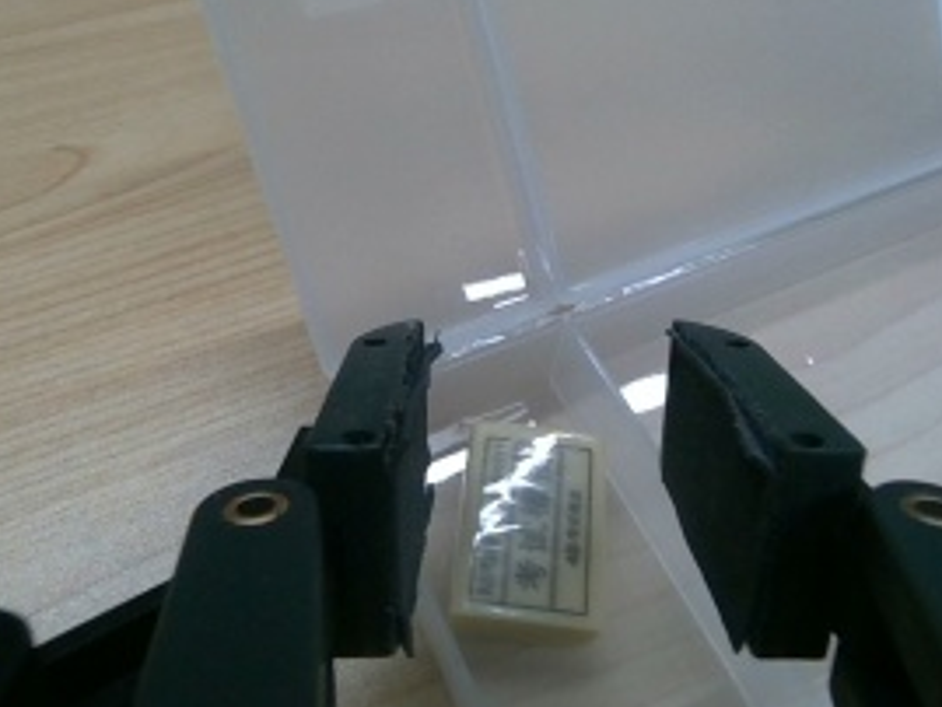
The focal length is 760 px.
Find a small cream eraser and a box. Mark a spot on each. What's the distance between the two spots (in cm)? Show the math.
Small cream eraser: pixel (527, 561), depth ≈ 11.9 cm
Box: pixel (821, 138), depth ≈ 15.3 cm
Gap in the image plane ≈ 9.8 cm
Depth gap = 15.3 - 11.9 = 3.4 cm
Total distance = sqrt(gap in the image plane^2 + depth gap^2) = sqrt(9.8^2 + 3.4^2) = 10.4 cm
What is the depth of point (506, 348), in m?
0.133
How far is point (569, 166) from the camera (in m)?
0.133
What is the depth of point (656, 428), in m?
0.145
